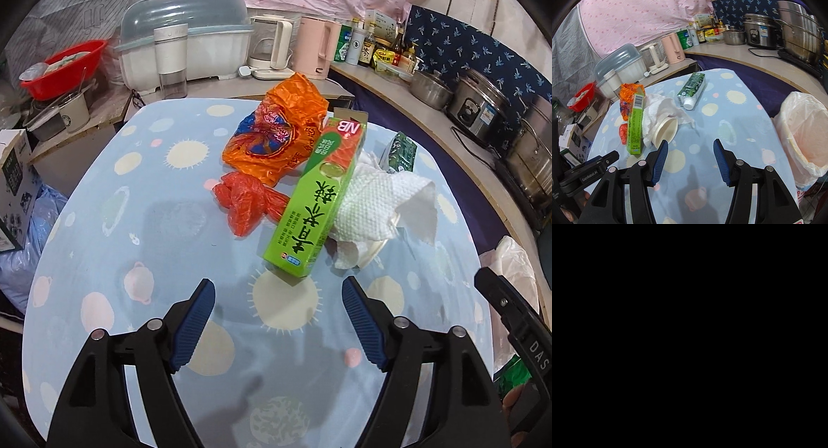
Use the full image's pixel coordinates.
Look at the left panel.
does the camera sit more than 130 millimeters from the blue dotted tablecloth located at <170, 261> yes
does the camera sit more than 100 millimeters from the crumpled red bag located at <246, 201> yes
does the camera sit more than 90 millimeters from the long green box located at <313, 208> yes
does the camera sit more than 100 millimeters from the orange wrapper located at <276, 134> yes
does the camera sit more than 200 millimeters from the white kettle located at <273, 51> yes
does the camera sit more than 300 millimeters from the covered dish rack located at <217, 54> yes
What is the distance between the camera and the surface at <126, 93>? 465 millimeters
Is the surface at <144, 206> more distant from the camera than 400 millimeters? no
